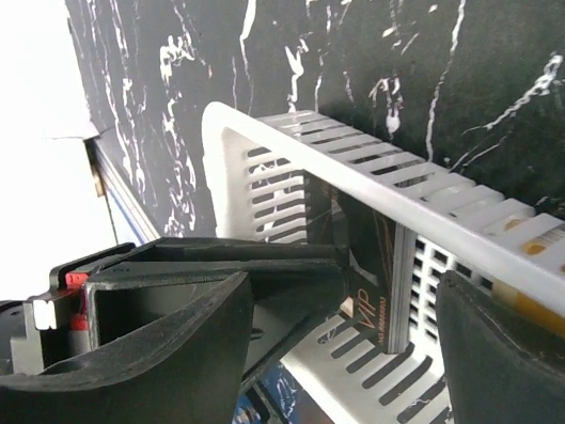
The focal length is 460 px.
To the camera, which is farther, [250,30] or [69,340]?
[250,30]

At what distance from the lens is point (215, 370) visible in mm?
108

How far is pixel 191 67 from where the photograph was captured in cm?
28.1

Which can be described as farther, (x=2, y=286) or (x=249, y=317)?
(x=2, y=286)

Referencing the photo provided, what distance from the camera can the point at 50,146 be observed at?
60.6 centimetres

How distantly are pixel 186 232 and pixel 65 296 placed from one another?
259 millimetres

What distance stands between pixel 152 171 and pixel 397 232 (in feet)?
1.091

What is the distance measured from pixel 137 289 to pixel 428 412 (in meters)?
0.110

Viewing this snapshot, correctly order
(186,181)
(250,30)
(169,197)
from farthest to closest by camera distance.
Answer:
(169,197)
(186,181)
(250,30)

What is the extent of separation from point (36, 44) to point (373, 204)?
1.723 ft

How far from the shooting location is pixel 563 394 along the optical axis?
0.055 meters

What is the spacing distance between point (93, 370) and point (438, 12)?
118 millimetres

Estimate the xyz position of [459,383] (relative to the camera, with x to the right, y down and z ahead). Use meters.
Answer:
(0.045, 0.044, 0.111)

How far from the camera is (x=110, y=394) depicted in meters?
0.064

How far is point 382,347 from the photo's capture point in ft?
0.588

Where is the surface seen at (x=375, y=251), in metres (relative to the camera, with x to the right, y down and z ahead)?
(0.033, 0.014, 0.160)

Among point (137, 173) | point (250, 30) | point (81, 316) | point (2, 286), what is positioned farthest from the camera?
point (2, 286)

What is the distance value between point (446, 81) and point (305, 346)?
11.8cm

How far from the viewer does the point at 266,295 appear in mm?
155

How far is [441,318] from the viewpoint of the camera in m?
0.134

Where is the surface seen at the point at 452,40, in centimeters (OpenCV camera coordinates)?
(4.7, -4.7, 12.3)

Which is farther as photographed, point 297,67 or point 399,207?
point 297,67

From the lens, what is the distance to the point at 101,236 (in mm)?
746
